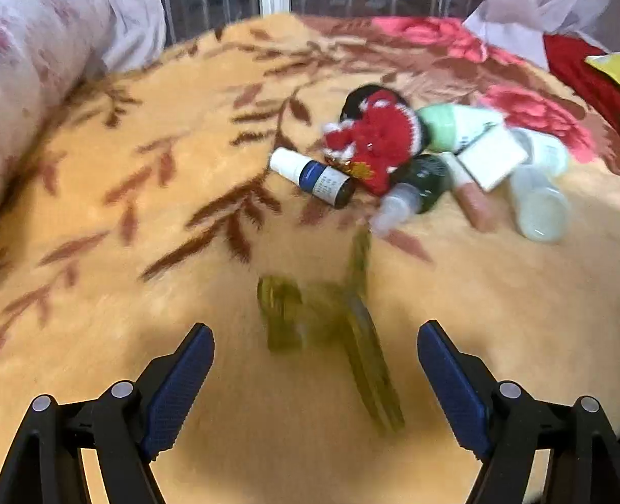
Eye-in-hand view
Is the gap between the camera and the spot at 468,215 smaller than 8.3cm?
no
From this vantage point, how far off is the spot at 188,364? I need it in cm.
8.9cm
At what distance from the camera does the spot at 387,140 appear? I need it in cm.
19.7cm
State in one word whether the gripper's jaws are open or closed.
Open
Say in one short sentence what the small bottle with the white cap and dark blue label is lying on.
It is lying on a blanket with a leaf pattern.
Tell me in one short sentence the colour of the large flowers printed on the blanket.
The large flowers are pinkish red.
Which object has the greater depth, the spot at 331,121 or the spot at 331,324?
the spot at 331,121
